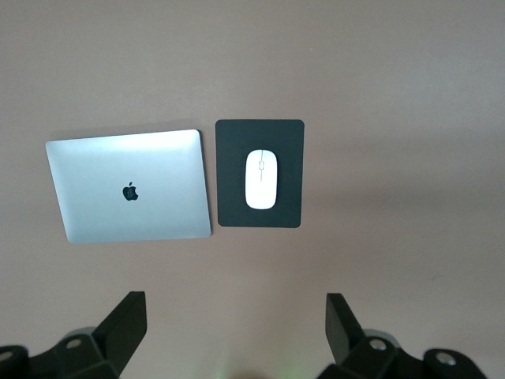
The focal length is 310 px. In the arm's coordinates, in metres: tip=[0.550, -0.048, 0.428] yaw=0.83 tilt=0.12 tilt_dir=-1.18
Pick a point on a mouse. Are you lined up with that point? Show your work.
Mouse: at (261, 179)
Going straight down, the gripper lands at: (261, 182)
Gap right in the image ≈ 0.001 m
Gap up in the image ≈ 0.006 m
Image right, in the arm's axes = (cos(yaw), sin(yaw)) = (cos(0.83), sin(0.83)) = (0.675, 0.738)
Image up, in the arm's axes = (-sin(yaw), cos(yaw)) = (-0.738, 0.675)
Move = gap right × image right + gap up × image up = 0.001 × (0.675, 0.738) + 0.006 × (-0.738, 0.675) = (-0.004, 0.005) m
New position = tip + move = (0.550, -0.048) + (-0.004, 0.005) = (0.546, -0.043) m
Distance to move = √((-0.004)² + 0.005²) = 0.006 m
Lined up (within 0.02 m)? 0.006 < 0.02, so yes
